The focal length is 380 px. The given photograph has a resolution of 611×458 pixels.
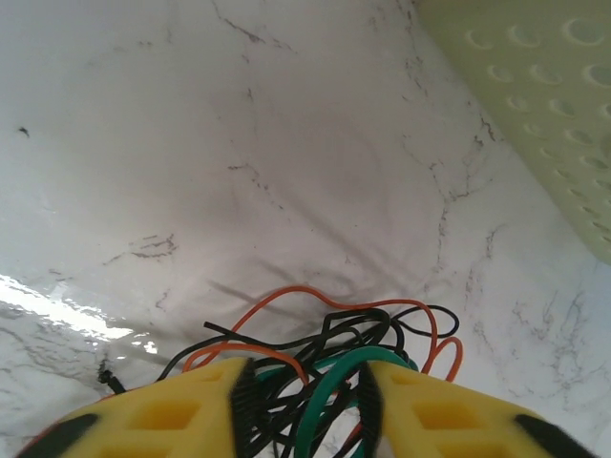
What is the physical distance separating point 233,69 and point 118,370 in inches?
4.20

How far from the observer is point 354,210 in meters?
0.14

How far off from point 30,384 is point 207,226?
2.95 inches

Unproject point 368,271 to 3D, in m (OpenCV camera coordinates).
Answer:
(0.026, 0.017, 0.158)

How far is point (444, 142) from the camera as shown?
5.93 inches

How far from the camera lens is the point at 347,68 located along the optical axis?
0.408 ft

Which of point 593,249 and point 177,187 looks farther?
point 593,249

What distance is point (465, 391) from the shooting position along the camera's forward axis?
7.2 cm

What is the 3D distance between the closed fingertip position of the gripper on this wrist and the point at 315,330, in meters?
0.06

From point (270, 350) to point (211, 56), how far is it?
0.341ft

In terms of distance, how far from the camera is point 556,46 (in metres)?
0.09

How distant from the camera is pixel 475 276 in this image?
0.611 ft

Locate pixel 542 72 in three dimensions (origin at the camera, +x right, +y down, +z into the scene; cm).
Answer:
(6.6, -4.5, 10.4)

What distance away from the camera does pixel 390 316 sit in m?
0.17

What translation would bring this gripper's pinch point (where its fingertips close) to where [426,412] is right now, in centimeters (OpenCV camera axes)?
(2.3, -0.1, -2.2)

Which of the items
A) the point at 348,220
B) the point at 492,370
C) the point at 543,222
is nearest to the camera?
the point at 348,220

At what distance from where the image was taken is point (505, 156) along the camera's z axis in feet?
0.55

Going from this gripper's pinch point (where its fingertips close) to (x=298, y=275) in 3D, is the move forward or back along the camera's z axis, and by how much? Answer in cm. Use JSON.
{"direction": "forward", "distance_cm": 5.2}

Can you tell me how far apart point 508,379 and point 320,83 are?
8.49 inches

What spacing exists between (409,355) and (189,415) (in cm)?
13.9

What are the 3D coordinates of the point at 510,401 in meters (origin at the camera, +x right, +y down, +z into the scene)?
(0.133, 0.110, 0.243)

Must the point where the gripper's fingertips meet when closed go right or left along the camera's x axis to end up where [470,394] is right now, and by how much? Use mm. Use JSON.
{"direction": "right", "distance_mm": 31}

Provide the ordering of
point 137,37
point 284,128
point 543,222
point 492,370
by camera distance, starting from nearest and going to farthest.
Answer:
point 137,37 < point 284,128 < point 543,222 < point 492,370

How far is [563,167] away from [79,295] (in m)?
0.18

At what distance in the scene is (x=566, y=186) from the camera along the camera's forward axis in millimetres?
158

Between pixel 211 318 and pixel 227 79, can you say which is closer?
pixel 227 79

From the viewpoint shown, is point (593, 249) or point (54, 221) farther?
point (593, 249)
